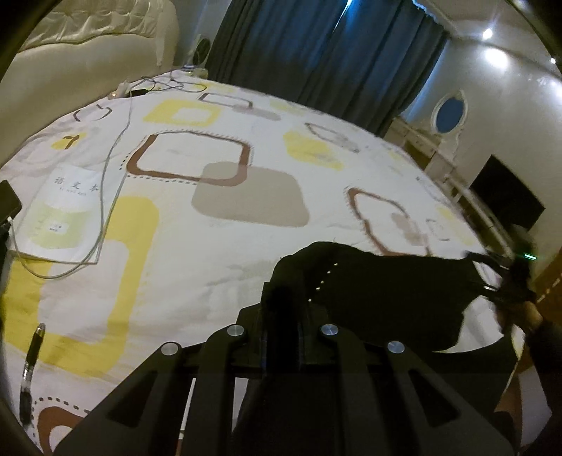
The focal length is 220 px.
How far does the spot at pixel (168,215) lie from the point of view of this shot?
26.3 centimetres
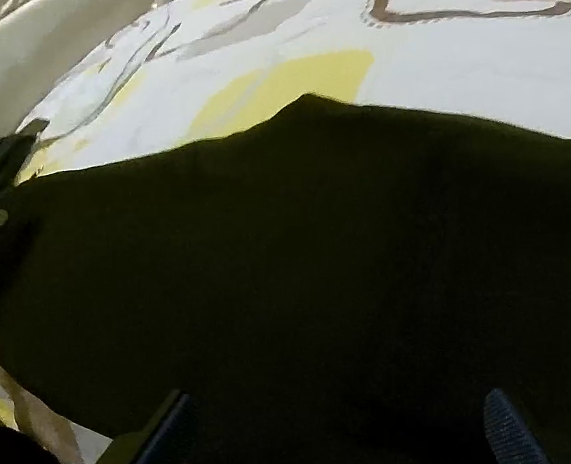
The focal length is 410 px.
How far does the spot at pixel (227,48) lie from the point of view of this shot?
53.3 centimetres
